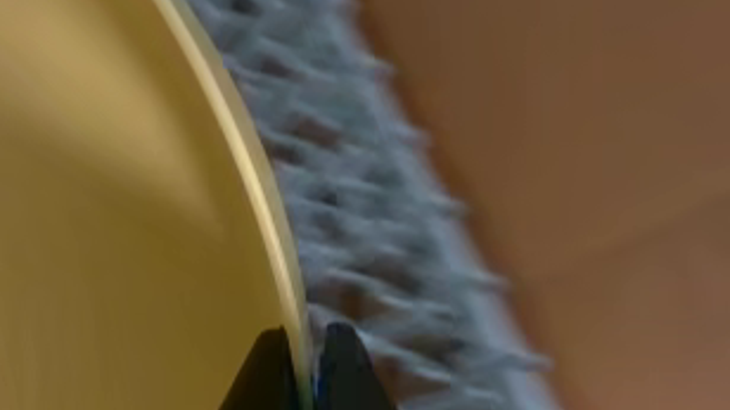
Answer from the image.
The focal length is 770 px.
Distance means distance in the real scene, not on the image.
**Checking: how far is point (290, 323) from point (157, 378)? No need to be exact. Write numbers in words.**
three centimetres

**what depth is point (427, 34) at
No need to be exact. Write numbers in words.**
sixty-four centimetres

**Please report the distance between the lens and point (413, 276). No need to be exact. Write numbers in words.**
fifty-seven centimetres

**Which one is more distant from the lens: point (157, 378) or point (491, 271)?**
point (491, 271)

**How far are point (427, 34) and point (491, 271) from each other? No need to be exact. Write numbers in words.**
twenty centimetres

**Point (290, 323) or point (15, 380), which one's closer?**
point (290, 323)

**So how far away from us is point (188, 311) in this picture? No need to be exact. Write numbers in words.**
eleven centimetres

